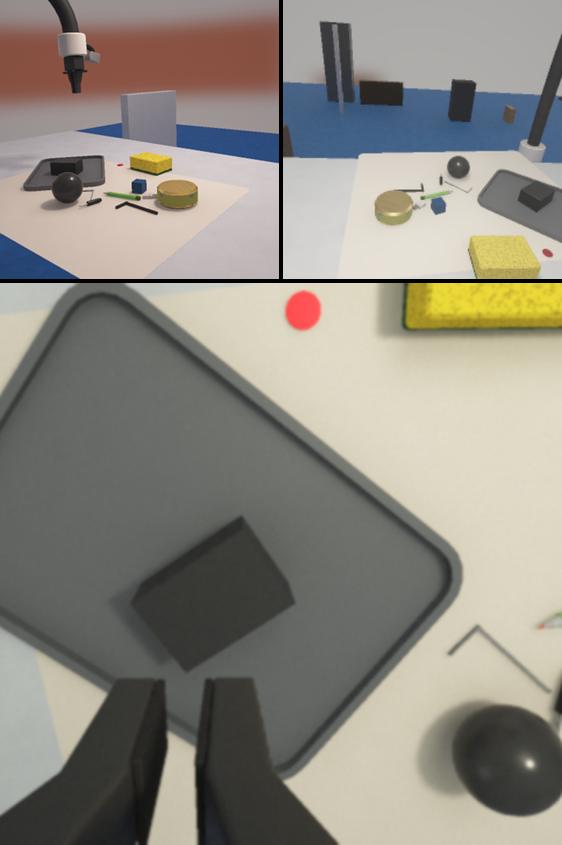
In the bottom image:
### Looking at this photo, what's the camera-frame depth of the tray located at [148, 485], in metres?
It's 0.30 metres away.

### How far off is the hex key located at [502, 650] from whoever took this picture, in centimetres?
Its depth is about 35 centimetres.

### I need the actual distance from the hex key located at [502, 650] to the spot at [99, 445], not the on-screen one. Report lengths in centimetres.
The distance is about 28 centimetres.

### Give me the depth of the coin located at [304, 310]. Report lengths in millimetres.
Maybe 279 millimetres.

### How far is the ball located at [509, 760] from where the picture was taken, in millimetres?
Somewhere near 305 millimetres.

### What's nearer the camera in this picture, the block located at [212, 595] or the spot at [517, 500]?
It's the block located at [212, 595].

